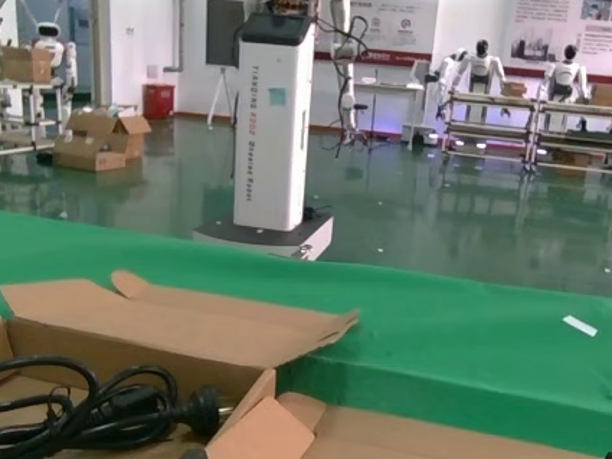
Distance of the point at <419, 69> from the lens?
617 cm.
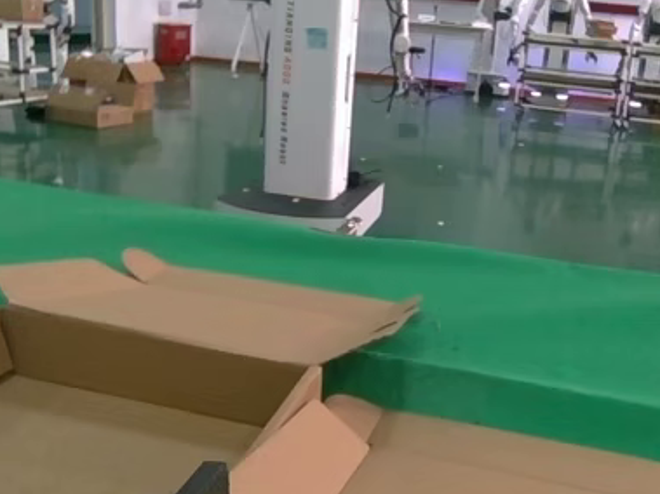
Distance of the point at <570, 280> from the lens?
72 cm.
